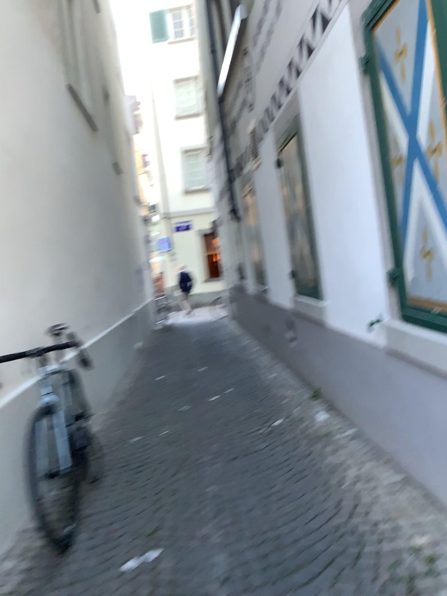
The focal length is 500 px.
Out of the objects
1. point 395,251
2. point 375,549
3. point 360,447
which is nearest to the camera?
point 375,549

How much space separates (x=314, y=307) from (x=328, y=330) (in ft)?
1.28

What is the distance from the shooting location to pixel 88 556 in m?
2.35

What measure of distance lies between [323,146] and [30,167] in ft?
6.91

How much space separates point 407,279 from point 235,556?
4.92 ft

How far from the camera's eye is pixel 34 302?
3469 mm

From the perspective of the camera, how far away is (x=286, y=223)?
471 cm

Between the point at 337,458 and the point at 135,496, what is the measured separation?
126 cm

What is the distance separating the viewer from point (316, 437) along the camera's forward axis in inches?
139

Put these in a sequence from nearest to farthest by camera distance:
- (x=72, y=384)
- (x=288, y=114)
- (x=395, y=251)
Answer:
1. (x=395, y=251)
2. (x=72, y=384)
3. (x=288, y=114)

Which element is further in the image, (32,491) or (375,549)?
(32,491)

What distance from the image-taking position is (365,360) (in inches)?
120

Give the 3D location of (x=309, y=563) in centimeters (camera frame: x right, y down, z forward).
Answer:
(37, 115, 210)

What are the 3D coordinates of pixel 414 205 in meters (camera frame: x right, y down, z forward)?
(0.84, -0.38, 2.16)

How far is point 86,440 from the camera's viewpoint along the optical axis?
387cm

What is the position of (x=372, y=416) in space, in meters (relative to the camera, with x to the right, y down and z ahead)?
(0.92, 0.77, 3.05)

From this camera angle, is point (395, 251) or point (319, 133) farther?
point (319, 133)

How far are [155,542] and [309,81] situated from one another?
3016mm

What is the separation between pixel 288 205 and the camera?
4555 millimetres

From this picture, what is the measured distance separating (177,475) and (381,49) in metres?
2.71

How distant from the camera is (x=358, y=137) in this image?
263cm

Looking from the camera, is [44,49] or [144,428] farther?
[44,49]

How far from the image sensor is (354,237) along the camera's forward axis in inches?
118
